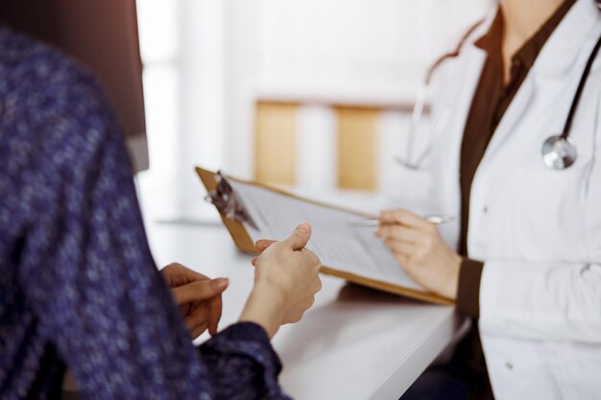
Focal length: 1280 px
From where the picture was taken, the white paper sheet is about 156 cm away.
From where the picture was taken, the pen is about 170 cm away.
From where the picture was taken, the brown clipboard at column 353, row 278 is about 152 cm away.
